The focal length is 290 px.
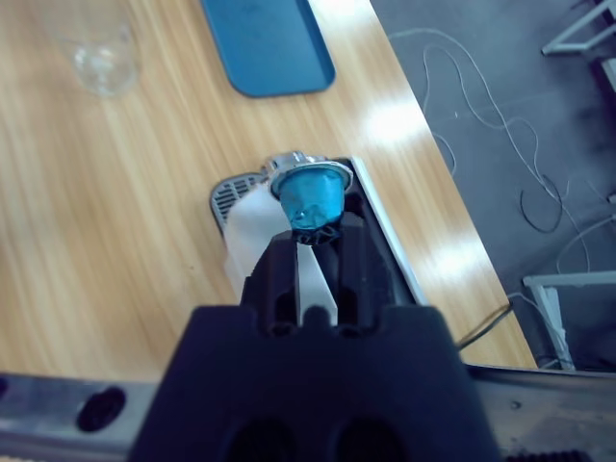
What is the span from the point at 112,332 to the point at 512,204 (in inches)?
78.76

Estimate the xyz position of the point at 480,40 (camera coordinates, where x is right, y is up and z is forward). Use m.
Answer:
(1.127, 1.386, 1.922)

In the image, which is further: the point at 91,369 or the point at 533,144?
the point at 533,144

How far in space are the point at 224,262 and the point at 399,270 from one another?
0.770 feet

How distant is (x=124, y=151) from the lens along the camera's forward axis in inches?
13.00

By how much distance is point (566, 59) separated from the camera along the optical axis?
7.554 feet

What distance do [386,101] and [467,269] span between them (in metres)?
0.32

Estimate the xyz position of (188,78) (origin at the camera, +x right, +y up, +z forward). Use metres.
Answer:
(-0.167, 0.217, 0.373)

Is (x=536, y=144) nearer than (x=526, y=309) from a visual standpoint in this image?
No

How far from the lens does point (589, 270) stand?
72.84 inches

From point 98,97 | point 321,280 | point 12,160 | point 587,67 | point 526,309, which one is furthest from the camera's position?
point 587,67

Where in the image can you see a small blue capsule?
[310,195]

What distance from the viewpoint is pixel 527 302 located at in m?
1.59

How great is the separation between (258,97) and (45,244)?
0.30 m

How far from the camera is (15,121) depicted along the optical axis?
29.6 cm

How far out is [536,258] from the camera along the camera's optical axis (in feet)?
5.53

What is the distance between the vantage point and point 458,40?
1.83 m

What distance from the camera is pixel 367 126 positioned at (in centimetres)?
46.2
